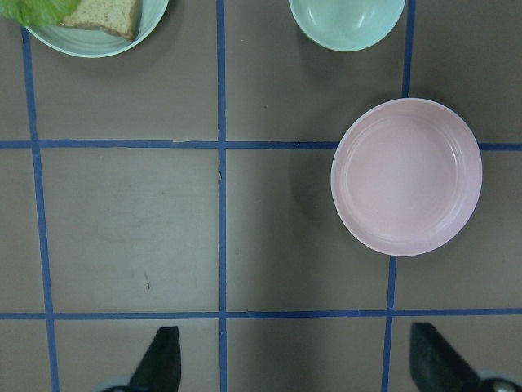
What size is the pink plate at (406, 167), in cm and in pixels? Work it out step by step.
Real size ≈ 20.7 cm
Edge pixels: (406, 98), (406, 255)
Apparent size = 255 - 98 = 157 px
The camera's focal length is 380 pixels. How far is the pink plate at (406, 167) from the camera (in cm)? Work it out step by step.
Distance = focal length * real size / apparent size = 380 * 20.7 / 157 = 50.1 cm
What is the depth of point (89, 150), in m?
0.494
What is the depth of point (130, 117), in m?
0.489
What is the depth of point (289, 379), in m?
0.558
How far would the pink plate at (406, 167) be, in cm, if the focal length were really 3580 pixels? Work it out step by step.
Distance = focal length * real size / apparent size = 3580 * 20.7 / 157 = 472.0 cm
